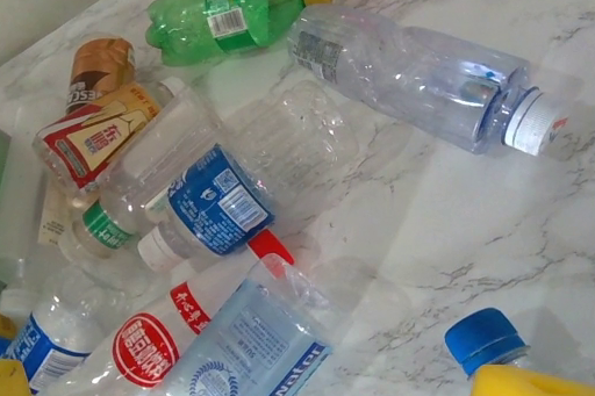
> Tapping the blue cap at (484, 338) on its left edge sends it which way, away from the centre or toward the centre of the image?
Away from the centre.
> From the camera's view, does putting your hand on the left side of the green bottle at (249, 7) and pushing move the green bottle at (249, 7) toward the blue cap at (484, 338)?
Yes.
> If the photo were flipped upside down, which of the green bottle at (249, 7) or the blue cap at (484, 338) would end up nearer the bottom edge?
The green bottle.
